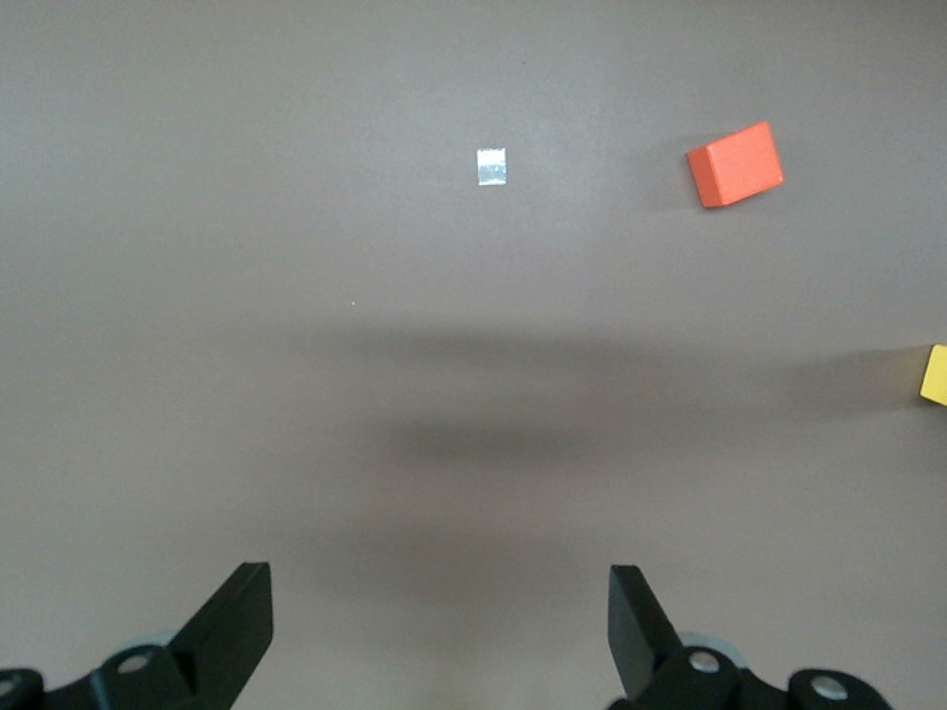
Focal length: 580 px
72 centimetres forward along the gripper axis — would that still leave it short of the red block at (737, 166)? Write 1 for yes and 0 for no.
0
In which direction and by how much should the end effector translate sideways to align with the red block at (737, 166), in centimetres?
Right by 21.4 centimetres.
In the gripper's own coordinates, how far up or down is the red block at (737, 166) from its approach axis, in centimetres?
Up by 19.0 centimetres.
